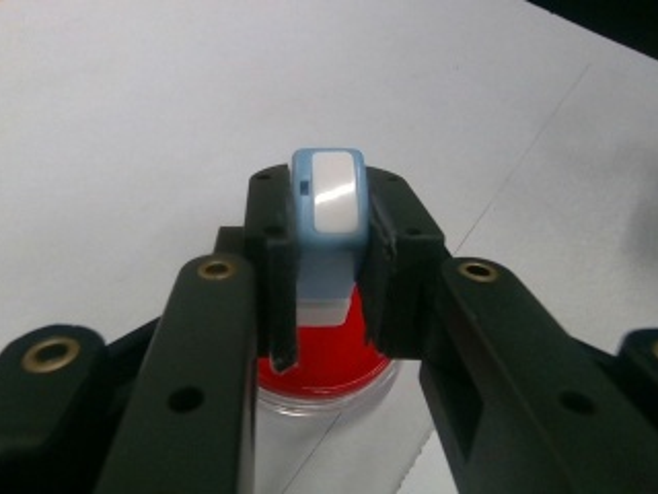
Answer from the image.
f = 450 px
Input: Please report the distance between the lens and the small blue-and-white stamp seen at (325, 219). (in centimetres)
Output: The depth is 9 cm.
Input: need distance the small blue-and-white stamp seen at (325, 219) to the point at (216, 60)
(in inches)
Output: Straight line: 8 in.
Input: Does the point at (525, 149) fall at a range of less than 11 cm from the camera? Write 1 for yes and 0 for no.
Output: 0
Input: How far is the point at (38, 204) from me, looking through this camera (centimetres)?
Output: Approximately 17 cm.
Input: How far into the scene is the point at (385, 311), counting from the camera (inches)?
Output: It's 3 in away.
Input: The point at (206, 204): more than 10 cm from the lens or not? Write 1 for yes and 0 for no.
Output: 1
